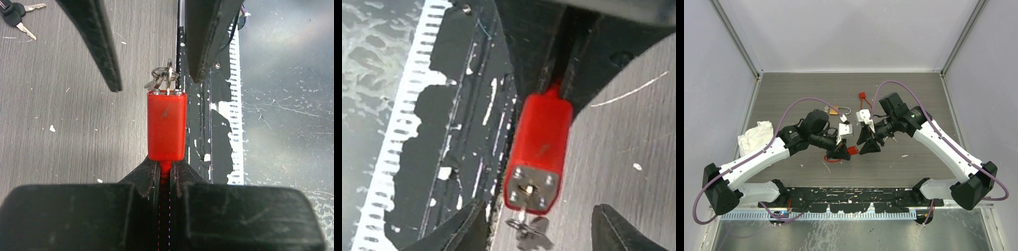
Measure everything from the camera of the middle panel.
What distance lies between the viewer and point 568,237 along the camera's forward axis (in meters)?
0.370

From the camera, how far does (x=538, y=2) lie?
0.115 meters

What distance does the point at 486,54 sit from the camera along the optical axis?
17.52 inches

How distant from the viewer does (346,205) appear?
1.409ft

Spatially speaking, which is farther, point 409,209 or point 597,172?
point 409,209

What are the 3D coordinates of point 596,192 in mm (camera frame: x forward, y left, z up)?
(376, -79, -61)

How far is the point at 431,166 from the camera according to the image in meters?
0.420

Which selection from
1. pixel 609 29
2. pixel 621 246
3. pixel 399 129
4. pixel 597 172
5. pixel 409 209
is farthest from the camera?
pixel 399 129

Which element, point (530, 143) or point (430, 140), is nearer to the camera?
point (530, 143)

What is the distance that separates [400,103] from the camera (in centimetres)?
45.0

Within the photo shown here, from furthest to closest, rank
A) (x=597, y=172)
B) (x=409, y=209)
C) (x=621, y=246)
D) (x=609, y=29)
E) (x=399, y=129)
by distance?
(x=399, y=129) > (x=409, y=209) > (x=597, y=172) > (x=609, y=29) > (x=621, y=246)

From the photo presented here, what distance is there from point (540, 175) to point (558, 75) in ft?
0.128

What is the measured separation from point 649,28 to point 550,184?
0.185 feet

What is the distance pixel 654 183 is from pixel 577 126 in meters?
0.088

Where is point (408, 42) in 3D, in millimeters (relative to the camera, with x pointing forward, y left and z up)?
(470, 107, 88)

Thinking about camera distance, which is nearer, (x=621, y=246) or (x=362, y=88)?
(x=621, y=246)

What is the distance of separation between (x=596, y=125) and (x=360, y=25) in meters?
0.287

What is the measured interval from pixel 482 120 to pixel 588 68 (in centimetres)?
29.1

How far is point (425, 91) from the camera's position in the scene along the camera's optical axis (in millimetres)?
447

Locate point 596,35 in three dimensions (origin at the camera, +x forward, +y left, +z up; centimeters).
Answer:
(12.2, -2.5, 2.6)

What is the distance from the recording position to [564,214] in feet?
1.236

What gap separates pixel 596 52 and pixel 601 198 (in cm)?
26.5

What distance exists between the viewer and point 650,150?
1.232 feet
